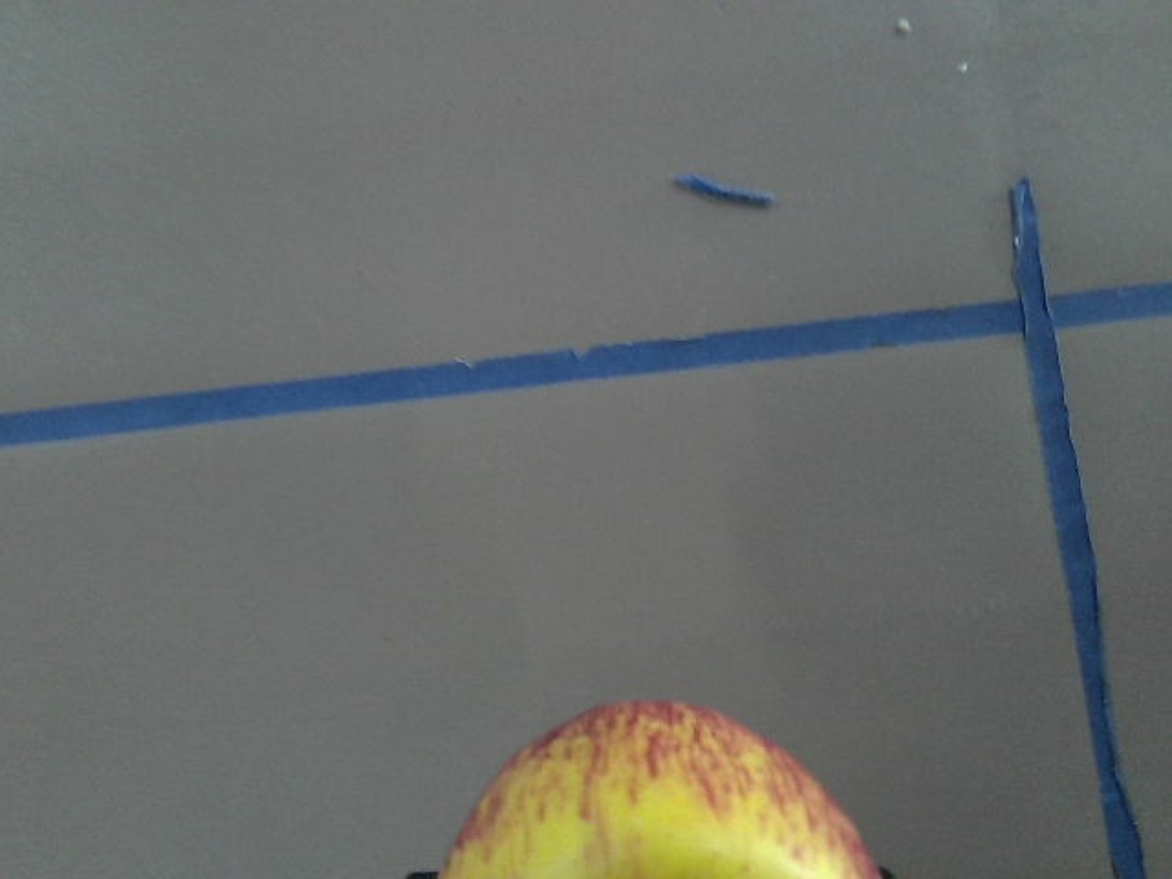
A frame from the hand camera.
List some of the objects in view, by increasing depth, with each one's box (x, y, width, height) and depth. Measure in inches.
1. blue tape strip: [1011, 179, 134, 700], 9.6 in
2. blue tape strip: [0, 302, 1020, 145], 9.9 in
3. small blue tape scrap: [674, 174, 102, 35], 10.1 in

